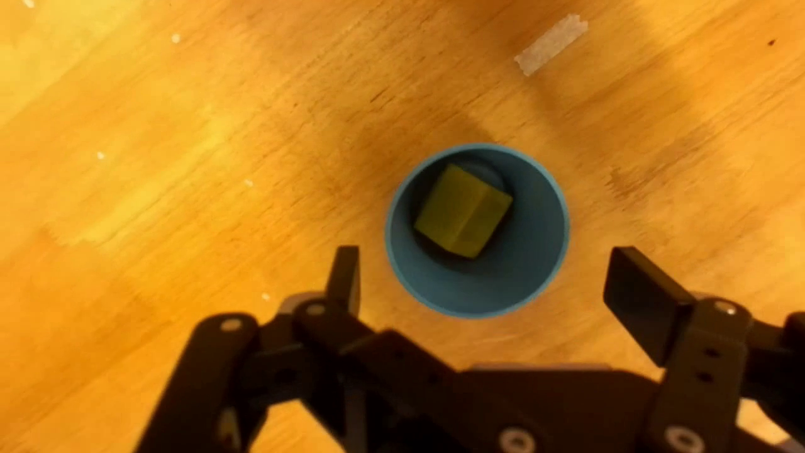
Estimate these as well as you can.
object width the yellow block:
4.0 cm
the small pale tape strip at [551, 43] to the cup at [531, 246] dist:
11.6 cm
